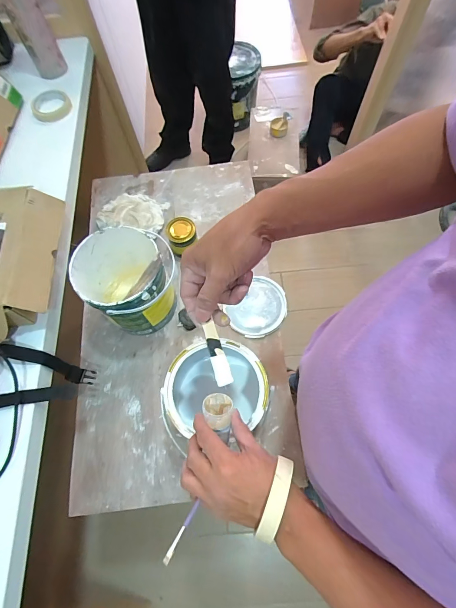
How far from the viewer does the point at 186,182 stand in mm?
940

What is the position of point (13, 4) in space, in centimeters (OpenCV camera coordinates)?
(-48.4, -67.3, 71.6)

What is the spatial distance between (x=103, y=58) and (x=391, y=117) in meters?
1.30

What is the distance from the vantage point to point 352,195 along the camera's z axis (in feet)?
1.12

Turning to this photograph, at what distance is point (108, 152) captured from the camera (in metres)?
1.27

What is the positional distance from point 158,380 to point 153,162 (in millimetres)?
1522

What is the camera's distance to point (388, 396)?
220mm

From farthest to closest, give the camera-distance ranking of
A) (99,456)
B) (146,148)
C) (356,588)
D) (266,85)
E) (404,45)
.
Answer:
(266,85) > (146,148) > (404,45) > (99,456) > (356,588)

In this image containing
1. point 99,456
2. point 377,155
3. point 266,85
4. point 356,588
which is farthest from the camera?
point 266,85

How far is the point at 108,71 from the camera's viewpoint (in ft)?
3.39

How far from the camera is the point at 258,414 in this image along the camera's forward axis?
1.592ft

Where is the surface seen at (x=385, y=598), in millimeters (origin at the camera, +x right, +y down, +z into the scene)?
(130, 243, 262)

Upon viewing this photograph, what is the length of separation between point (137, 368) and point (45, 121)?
675 mm

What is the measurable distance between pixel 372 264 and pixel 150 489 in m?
1.42

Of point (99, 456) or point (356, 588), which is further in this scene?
point (99, 456)

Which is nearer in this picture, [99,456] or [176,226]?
[99,456]

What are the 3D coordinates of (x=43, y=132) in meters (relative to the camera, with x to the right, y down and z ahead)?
(-0.470, -0.437, 0.810)

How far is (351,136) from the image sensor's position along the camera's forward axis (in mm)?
1608

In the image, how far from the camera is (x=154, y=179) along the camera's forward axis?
0.94 meters

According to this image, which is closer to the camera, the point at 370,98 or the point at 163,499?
the point at 163,499

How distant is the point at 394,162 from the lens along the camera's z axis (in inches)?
12.86

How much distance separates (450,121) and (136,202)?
77.7cm

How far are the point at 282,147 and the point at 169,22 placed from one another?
647mm
